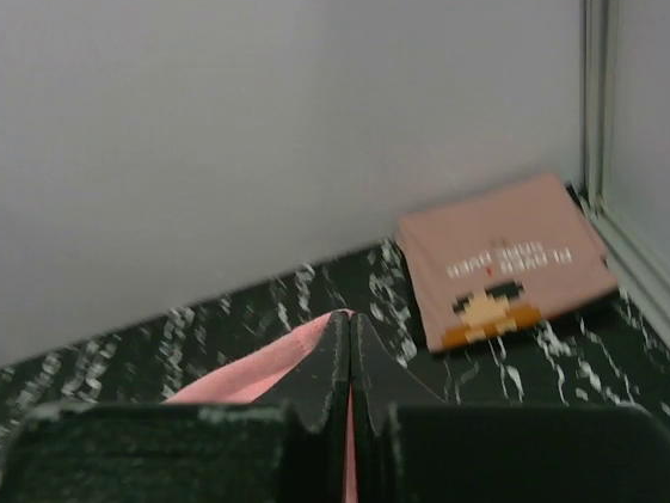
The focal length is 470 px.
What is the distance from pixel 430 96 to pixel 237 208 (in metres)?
0.294

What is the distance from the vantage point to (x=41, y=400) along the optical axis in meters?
0.718

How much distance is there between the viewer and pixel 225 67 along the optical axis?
532 millimetres

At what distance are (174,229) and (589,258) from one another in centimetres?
53.4

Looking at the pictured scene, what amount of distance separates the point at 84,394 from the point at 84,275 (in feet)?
0.577

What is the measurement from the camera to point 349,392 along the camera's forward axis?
87 mm

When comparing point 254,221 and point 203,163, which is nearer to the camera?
point 203,163

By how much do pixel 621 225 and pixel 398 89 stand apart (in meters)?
0.333

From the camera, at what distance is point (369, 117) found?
0.581m

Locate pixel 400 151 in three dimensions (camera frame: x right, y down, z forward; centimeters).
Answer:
(8.6, -13.1, 61.4)

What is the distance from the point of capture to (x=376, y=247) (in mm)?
701

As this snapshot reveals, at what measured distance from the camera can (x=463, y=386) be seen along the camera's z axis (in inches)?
19.26

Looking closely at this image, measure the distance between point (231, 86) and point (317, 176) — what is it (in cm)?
15.5

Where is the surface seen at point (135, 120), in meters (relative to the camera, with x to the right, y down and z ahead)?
(-0.234, -0.154, 0.561)

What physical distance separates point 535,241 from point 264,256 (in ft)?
1.251

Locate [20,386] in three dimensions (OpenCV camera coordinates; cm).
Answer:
(-50.6, 21.7, 76.1)

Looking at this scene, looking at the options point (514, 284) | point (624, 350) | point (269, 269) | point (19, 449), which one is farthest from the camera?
point (269, 269)

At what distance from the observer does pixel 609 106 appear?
0.555 metres

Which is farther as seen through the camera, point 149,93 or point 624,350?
point 149,93

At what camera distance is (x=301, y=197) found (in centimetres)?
64.8

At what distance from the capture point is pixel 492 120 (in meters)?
0.594

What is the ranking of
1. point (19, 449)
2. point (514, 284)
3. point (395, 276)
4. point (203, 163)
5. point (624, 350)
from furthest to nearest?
point (395, 276) > point (203, 163) > point (514, 284) > point (624, 350) > point (19, 449)
